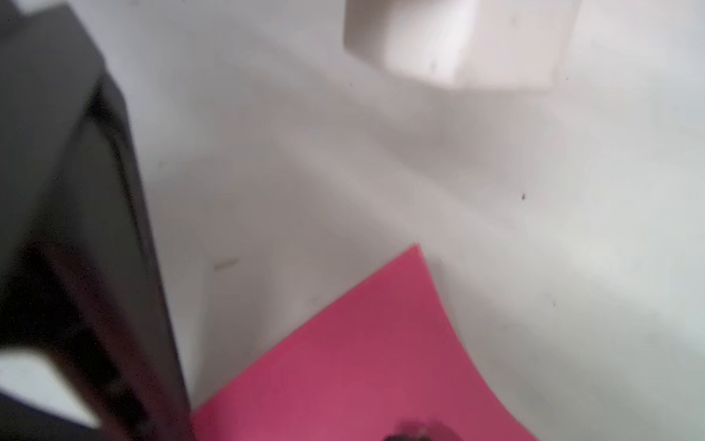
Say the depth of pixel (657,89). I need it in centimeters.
From the lens, pixel (657,89) is about 19.7 cm away.
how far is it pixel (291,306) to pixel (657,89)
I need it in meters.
Going straight from pixel (291,306) to pixel (657,89) covers 0.219 m.
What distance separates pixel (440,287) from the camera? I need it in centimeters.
The z-distance from the camera to pixel (440,287) is 12.6 cm.
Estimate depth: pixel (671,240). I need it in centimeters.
The z-distance from the camera to pixel (671,240) is 13.7 cm.
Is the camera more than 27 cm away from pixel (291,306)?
no
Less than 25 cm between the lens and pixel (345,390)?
yes
